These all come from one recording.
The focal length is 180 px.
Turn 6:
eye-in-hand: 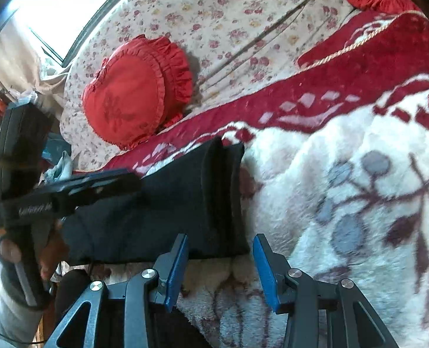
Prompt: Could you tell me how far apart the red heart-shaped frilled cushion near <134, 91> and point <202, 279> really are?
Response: approx. 46.5 centimeters

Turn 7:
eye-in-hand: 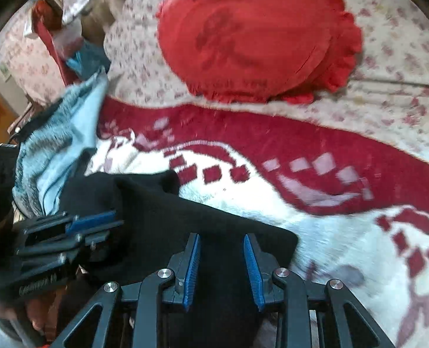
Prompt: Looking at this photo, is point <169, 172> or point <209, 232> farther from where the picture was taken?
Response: point <169, 172>

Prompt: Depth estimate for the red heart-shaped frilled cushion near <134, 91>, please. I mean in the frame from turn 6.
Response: approx. 41.3 centimeters

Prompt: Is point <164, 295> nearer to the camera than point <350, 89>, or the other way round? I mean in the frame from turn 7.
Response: point <164, 295>

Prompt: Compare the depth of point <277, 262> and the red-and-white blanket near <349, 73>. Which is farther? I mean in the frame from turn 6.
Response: the red-and-white blanket near <349, 73>

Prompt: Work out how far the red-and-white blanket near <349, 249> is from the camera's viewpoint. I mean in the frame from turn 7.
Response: approx. 10.7 centimeters

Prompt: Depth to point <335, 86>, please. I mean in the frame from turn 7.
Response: approx. 25.3 centimeters

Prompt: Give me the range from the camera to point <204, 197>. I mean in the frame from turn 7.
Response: approx. 18.8 centimeters

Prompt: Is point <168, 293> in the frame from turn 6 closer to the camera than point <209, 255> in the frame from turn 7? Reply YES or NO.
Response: YES

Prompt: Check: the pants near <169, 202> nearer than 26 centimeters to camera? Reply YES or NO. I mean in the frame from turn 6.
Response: YES

